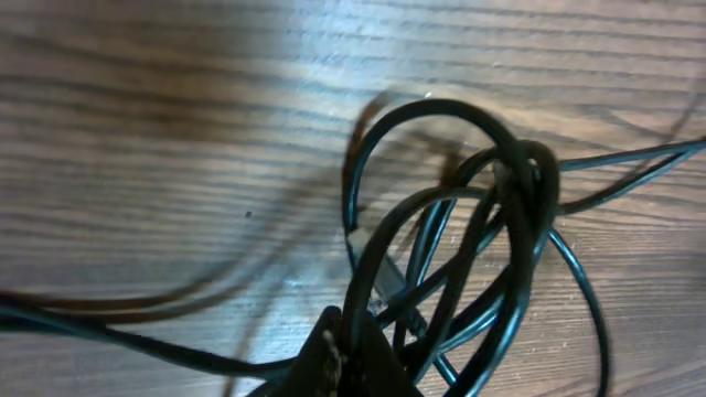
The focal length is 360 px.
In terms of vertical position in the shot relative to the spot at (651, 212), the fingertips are further down.
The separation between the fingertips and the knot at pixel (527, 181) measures 6.6 cm.
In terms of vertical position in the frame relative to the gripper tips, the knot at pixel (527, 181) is further up.
